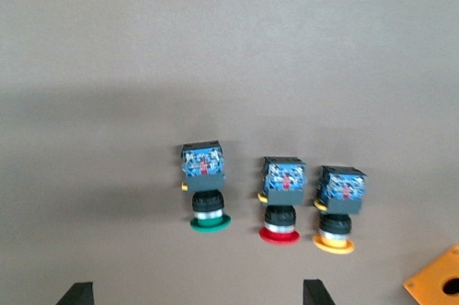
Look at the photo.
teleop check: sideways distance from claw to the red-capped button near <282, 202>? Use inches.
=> 2.6 in to the right
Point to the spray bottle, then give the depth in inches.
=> no spray bottle visible
